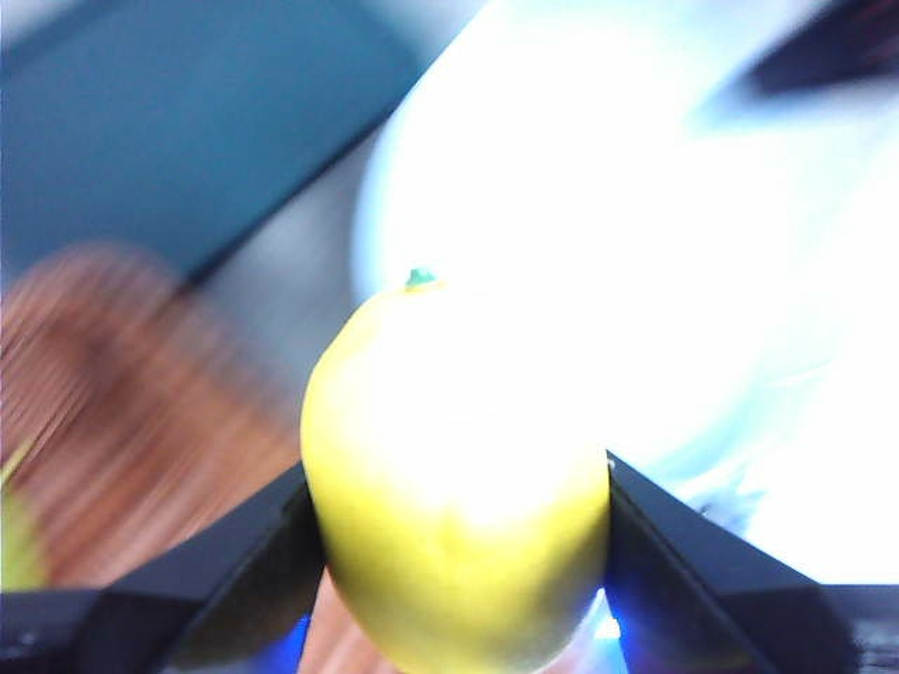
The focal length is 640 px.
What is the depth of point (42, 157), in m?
0.327
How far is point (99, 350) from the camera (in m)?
0.282
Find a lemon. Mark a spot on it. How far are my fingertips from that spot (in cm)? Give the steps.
Where the fingertips would meet: pixel (459, 466), depth: about 13.3 cm
Lemon: pixel (457, 485), depth: about 9.4 cm
Ahead = object depth - fingertip depth = 9.4 - 13.3 = -3.9 cm
Right of the fingertips: about 0.0 cm
Down from the fingertips: about -0.5 cm
Total distance = sqrt(ahead^2 + right^2 + down^2) = sqrt((-3.9)^2 + 0.0^2 + (-0.5)^2) = 3.9 cm
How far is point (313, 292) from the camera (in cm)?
34.2
